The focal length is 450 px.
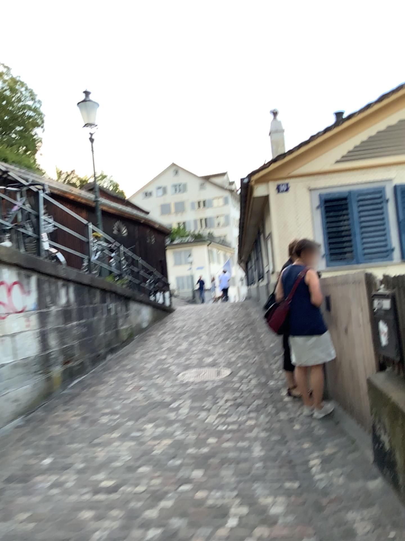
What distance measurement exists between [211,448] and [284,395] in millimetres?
1377

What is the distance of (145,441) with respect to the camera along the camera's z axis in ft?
12.1

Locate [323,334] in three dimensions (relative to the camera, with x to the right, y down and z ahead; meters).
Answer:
(1.09, 0.62, 4.05)

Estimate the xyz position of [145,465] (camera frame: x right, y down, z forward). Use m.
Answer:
(-0.41, 1.45, 3.24)

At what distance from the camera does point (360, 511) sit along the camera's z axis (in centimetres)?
243

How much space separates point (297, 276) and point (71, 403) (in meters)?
2.83

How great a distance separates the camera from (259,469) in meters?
3.07

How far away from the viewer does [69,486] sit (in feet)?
9.78

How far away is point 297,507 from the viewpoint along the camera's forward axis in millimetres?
2559

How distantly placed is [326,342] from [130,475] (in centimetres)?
204

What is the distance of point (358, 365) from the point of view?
10.2 feet

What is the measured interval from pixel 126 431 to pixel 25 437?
89 cm

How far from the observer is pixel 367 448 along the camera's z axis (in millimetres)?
3102

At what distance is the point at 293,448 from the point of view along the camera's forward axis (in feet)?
11.0

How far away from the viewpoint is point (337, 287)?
3754 mm

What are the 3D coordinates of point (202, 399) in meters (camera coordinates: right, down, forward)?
(0.01, 1.41, 4.70)
